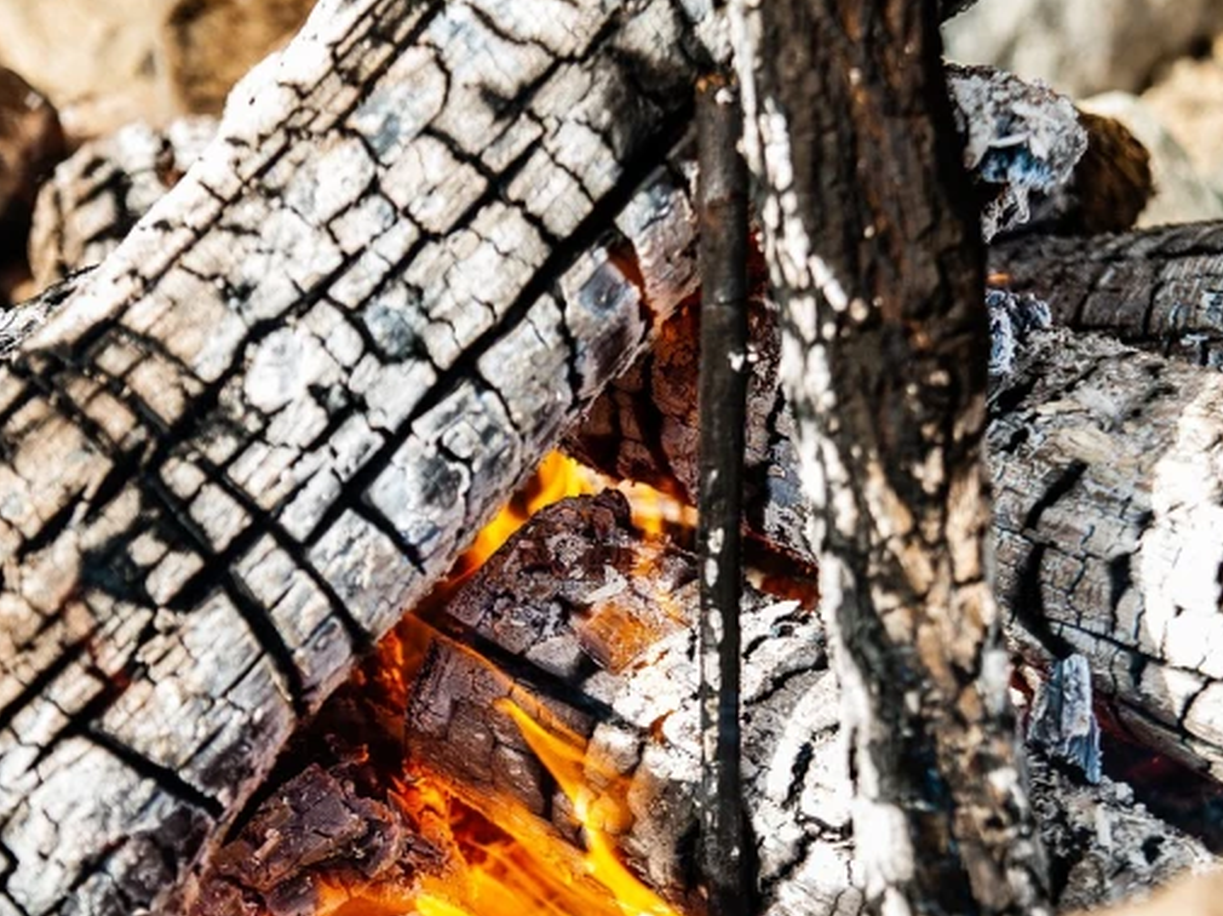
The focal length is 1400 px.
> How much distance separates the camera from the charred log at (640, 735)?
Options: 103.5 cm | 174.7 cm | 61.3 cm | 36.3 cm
36.3 cm
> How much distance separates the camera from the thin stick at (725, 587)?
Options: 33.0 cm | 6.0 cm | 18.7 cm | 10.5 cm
33.0 cm
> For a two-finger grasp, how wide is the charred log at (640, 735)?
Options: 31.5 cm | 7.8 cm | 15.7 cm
7.8 cm
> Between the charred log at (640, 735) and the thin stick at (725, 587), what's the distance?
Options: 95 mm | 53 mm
53 mm
